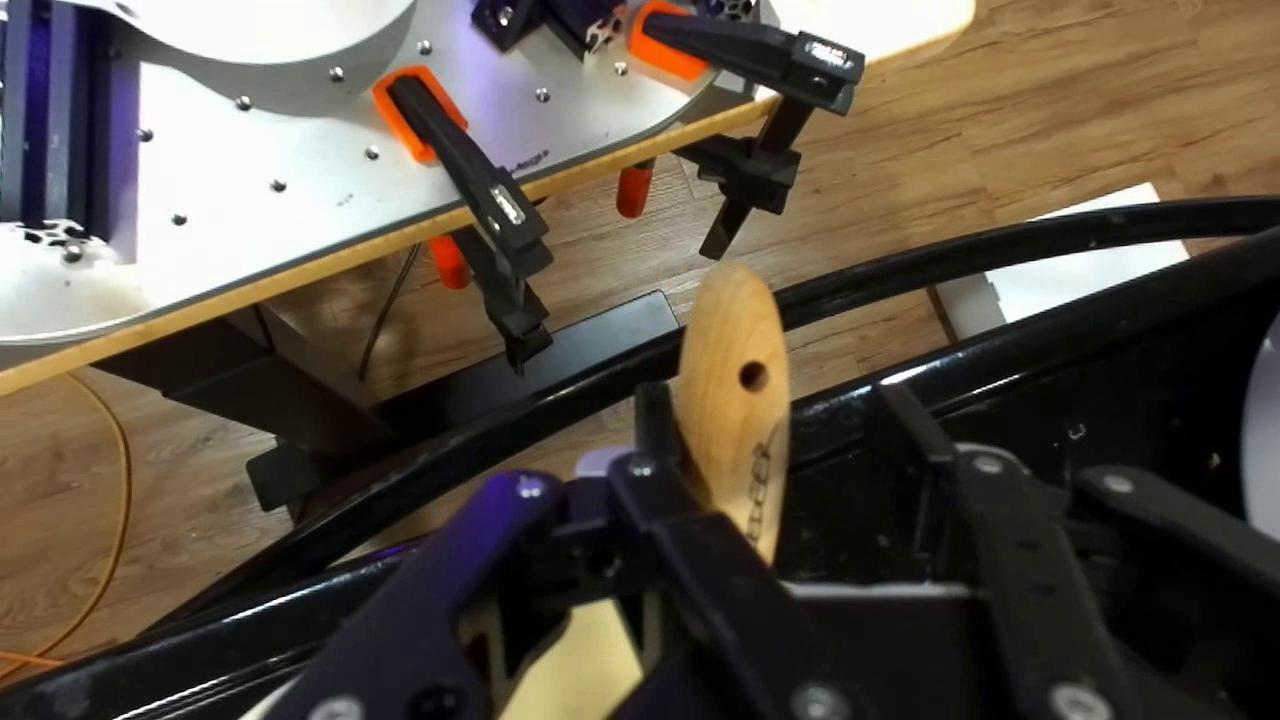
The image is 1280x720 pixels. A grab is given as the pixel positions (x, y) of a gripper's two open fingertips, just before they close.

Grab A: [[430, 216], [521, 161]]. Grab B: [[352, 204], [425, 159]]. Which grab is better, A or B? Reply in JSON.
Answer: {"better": "A", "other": "finger_hits_object"}

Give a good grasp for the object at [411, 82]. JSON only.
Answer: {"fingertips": [[426, 194], [497, 154]]}

